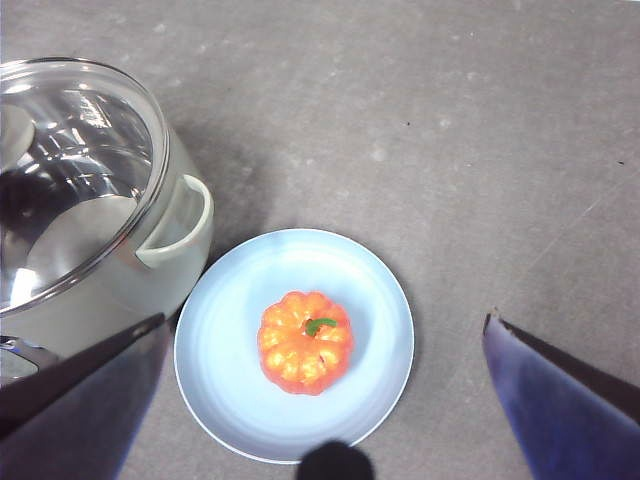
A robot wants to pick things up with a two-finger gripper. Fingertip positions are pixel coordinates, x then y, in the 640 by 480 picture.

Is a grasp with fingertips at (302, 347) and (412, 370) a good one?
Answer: No

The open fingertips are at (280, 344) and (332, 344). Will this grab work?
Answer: No

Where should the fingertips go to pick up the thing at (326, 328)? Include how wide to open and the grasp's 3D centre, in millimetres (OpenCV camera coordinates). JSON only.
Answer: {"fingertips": [[252, 364], [357, 323]], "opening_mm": 90, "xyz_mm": [-18, 84, 361]}

